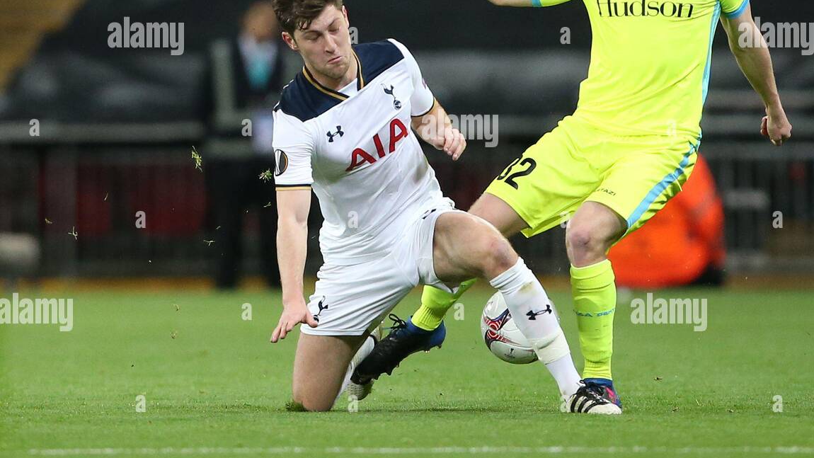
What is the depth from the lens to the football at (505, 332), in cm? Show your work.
Opposite edges: (492, 295), (531, 363)
Real size across the line of sight ≈ 34.5 cm
Size in pixels = √((531 - 492)² + (363 - 295)²) = 78 px
Focal length ≈ 1700 px
Depth = focal length × real size / size in pixels = 1700 × 34.5 / 78 = 751.9 cm
